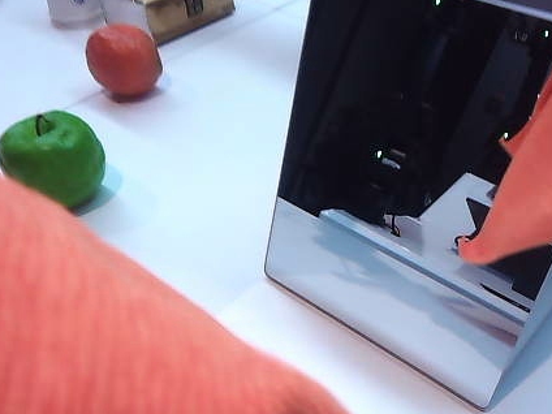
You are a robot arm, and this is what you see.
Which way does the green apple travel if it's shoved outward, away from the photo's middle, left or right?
left

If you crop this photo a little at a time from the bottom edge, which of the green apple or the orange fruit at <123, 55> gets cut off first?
the green apple

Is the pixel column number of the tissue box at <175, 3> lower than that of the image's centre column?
yes

